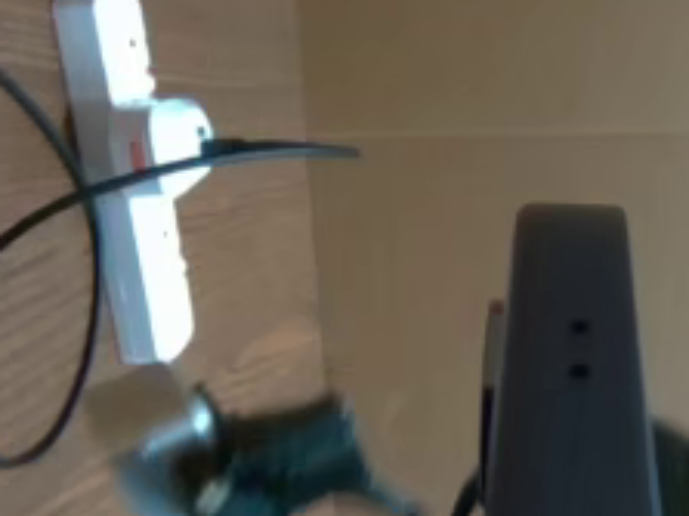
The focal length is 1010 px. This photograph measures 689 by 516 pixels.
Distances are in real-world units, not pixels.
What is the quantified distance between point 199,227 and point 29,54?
226 millimetres

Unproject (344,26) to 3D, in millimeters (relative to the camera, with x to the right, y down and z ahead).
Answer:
(5, -215, 985)

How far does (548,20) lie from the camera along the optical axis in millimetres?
942

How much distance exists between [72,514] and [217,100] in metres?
0.349

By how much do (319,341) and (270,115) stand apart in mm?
241

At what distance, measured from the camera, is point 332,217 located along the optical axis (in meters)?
1.019

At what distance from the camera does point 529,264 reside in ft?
0.378

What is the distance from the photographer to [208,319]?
745 mm

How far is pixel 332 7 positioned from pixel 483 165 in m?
0.202

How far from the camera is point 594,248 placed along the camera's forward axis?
118mm

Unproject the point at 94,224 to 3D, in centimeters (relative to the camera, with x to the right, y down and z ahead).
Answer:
(-13.4, -1.7, 58.6)

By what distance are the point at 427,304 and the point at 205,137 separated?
0.463m

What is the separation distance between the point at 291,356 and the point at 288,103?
0.232 m

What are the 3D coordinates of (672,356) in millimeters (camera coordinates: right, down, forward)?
(327, 97, 965)

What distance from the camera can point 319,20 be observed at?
38.93 inches

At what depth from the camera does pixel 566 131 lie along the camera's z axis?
0.954m

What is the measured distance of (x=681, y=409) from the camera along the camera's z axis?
0.971 meters

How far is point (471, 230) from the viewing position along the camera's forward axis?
99.0 centimetres
